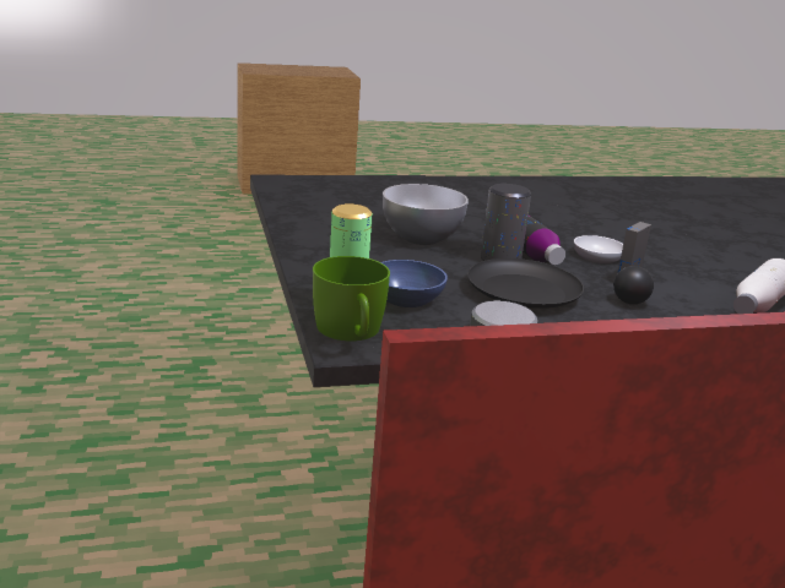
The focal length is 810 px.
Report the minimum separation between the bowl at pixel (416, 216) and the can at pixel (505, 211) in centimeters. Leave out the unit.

4.5

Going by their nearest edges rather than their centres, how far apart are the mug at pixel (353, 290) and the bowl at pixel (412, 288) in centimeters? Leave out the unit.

2.8

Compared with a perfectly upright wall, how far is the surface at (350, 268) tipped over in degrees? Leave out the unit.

2

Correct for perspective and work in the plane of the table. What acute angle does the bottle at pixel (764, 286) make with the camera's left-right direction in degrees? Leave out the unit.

51

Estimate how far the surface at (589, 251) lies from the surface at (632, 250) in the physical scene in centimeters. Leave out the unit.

11.0

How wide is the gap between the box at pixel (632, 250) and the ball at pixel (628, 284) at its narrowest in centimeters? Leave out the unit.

2.8

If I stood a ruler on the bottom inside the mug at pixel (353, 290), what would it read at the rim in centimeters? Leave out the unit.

7.7

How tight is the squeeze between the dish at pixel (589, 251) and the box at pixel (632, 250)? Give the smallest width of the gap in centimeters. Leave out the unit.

4.2

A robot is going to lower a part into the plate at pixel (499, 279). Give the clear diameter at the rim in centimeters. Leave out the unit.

16.8

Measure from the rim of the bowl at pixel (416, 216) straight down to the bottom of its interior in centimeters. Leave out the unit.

7.0

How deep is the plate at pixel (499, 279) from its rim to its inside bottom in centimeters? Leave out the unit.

1.7

